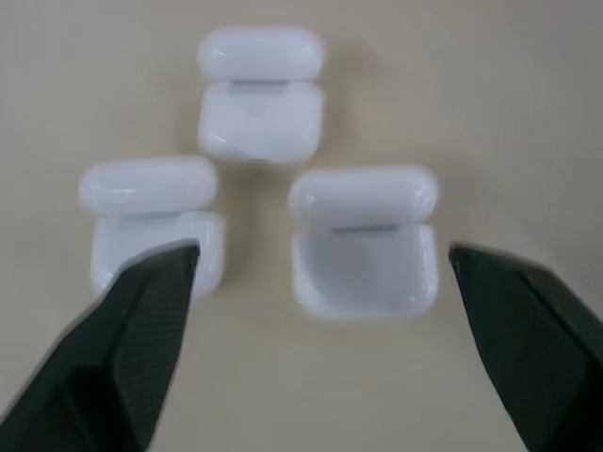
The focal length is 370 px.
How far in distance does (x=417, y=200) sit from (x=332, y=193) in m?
0.026

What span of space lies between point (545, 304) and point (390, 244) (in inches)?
2.19

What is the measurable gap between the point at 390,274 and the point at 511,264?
44mm

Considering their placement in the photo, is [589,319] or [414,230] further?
[414,230]

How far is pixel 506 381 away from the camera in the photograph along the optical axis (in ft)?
0.247

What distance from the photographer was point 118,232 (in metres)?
0.127

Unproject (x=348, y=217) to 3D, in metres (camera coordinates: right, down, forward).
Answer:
(0.015, -0.003, 0.115)

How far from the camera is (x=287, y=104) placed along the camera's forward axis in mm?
133

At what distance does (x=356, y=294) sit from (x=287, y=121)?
0.064 m

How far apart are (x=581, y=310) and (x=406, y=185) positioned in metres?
0.057

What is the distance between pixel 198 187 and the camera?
12.3cm

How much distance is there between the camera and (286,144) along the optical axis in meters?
0.130

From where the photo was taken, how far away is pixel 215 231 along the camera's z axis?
126mm

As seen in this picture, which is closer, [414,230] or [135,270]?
[135,270]

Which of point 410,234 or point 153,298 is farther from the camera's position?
point 410,234

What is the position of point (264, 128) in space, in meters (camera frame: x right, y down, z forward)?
(-0.013, -0.035, 0.131)

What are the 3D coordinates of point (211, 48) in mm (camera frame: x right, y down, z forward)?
(-31, -63, 130)

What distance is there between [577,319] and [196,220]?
0.105 m

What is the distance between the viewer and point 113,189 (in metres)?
0.124

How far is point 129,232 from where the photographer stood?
0.126 metres

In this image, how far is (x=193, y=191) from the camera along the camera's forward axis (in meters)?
0.123
